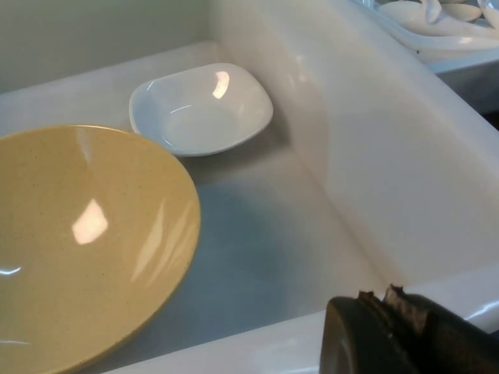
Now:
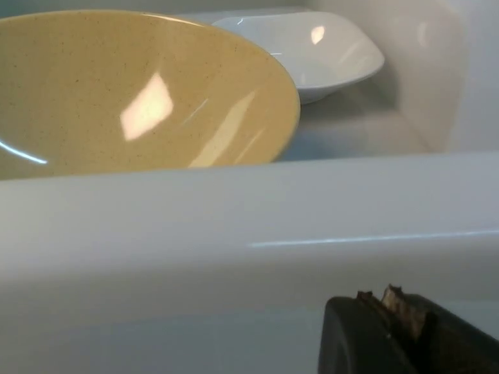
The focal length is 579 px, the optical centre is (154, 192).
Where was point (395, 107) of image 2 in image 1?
[288, 143]
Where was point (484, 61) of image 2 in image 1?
[339, 122]
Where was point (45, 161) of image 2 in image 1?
[20, 268]
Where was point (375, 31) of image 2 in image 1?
[264, 74]
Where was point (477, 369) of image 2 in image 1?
on the gripper
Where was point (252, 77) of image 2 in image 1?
[165, 178]
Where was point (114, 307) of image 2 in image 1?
out of view
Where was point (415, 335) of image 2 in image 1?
on the gripper
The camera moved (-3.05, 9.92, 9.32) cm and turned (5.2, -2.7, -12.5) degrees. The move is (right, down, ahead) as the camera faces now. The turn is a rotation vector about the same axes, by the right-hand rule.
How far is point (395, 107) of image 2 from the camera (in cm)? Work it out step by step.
Same point in image 1: (288, 143)
Lens distortion: small
With the camera's turn undone = (288, 143) rotated by (-5.2, 2.7, 12.5) degrees = (319, 228)
Parallax in y = 228 - 107 = 121 px
Pixels from centre = 228 - 192 = 36 px
Depth = (focal length * move down - pixels from centre * move ahead) / parallax = (579 * 9.92 - 36 * 9.32) / 121 = (5743.68 - 335.52) / 121 = 5408.16 / 121 = 44.7 cm
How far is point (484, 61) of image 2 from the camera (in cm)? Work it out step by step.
Same point in image 1: (339, 122)
Lens distortion: small
With the camera's turn undone = (339, 122) rotated by (-5.2, 2.7, 12.5) degrees = (374, 219)
Parallax in y = 219 - 61 = 158 px
Pixels from centre = 219 - 192 = 27 px
Depth = (focal length * move down - pixels from centre * move ahead) / parallax = (579 * 9.92 - 27 * 9.32) / 158 = (5743.68 - 251.64) / 158 = 5492.04 / 158 = 34.8 cm
